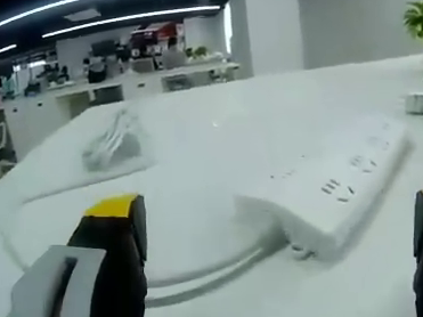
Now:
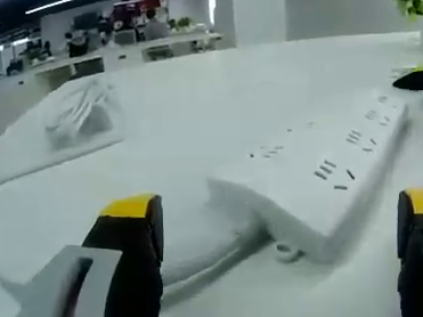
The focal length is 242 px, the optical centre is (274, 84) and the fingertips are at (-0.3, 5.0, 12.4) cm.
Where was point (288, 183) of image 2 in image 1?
[301, 196]
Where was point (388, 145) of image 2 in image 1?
[387, 166]
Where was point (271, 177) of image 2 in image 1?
[288, 192]
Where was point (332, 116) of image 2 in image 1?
[342, 141]
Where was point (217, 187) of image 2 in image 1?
[242, 201]
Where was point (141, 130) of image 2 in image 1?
[170, 156]
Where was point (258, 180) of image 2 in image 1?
[276, 194]
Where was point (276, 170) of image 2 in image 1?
[291, 186]
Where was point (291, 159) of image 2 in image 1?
[304, 178]
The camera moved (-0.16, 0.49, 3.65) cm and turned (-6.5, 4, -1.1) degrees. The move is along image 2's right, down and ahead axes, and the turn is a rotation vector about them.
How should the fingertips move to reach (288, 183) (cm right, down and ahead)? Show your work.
In image 1: (301, 196)
Lens distortion: too large to triangulate
Estimated depth ~ 13.7 cm
Right of the camera ~ 0.9 cm
Down from the camera ~ 5.9 cm
From the fingertips = (right, down, depth) - fingertips = (0.9, 5.9, 13.7) - (-0.3, 5.0, 12.4) = (1.2, 0.9, 1.3) cm
Between the fingers? maybe
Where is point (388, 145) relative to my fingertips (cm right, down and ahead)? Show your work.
In image 1: (387, 166)
Lens distortion: too large to triangulate
Estimated depth ~ 17.1 cm
Right of the camera ~ 9.0 cm
Down from the camera ~ 4.8 cm
From the fingertips = (right, down, depth) - fingertips = (9.0, 4.8, 17.1) - (-0.3, 5.0, 12.4) = (9.3, -0.2, 4.7) cm
Between the fingers? no
